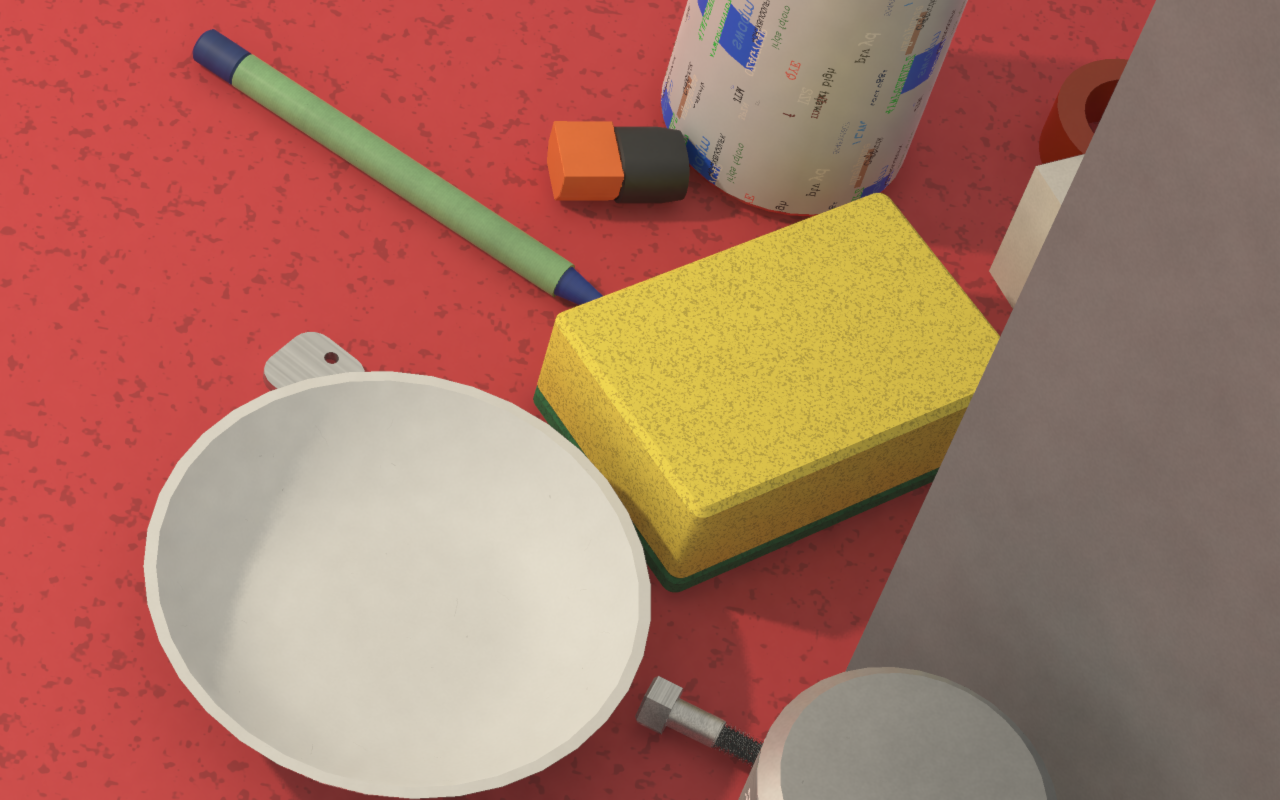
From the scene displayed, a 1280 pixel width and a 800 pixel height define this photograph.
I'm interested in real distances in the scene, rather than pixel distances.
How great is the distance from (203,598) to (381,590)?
0.155ft

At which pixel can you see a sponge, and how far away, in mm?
(769,386), 850 mm

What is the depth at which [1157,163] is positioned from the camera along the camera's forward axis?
626mm

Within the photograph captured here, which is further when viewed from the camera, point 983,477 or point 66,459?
point 66,459

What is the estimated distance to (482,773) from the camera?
30.95 inches

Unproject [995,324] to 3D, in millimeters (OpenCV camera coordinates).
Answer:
(101, -22, 929)

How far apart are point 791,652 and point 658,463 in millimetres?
63

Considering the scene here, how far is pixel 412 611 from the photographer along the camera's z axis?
82.6cm

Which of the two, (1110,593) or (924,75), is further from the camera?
(924,75)

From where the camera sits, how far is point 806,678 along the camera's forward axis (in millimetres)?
843

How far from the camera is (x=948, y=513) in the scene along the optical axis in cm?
73.0

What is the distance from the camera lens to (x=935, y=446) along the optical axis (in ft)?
2.855

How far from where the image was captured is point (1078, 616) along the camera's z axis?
2.315 feet

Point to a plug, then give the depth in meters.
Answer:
(617, 162), 0.916 meters

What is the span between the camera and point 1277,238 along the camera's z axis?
0.607 m

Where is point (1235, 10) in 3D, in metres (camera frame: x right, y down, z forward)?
(0.108, -0.071, 0.592)

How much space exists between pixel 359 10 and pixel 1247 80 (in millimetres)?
409

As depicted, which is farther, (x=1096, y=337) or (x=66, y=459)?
(x=66, y=459)

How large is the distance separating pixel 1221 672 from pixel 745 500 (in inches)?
7.24
